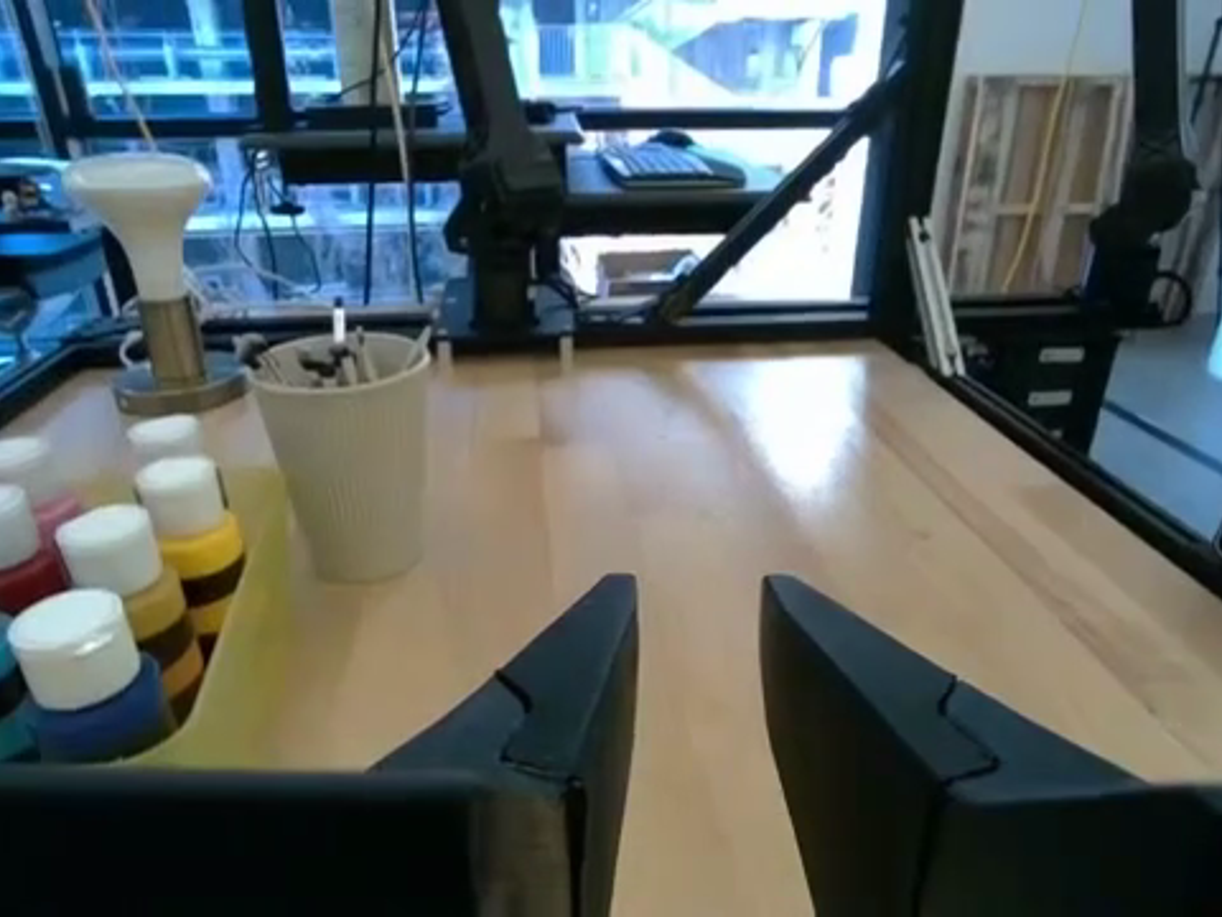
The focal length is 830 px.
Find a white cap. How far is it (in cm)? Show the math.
Pixel: (70, 638)
Opposite edges: (55, 598), (97, 702)
Size in pixels = √((97 − 55)² + (702 − 598)²) = 112 px
Physical size ≈ 3.1 cm
Depth = focal length × physical size ÷ size in pixels = 830 × 3.1 ÷ 112 = 23.0 cm
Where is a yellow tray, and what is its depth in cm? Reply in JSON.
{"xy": [222, 739], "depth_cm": 26.0}
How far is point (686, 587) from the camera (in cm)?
41.5
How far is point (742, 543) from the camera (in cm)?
45.4
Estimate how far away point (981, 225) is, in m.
3.453
